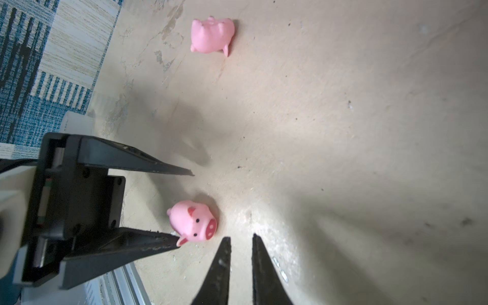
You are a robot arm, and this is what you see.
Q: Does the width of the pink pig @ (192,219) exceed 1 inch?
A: Yep
